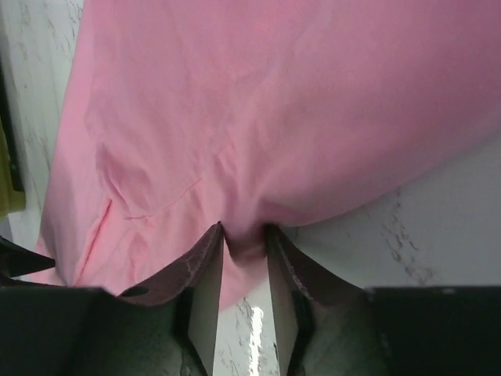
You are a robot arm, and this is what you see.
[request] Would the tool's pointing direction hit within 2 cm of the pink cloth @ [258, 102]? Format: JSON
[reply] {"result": false}
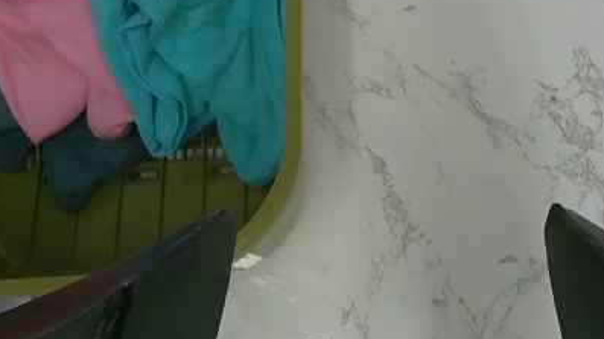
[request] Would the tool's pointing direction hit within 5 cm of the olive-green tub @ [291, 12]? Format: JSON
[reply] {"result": false}
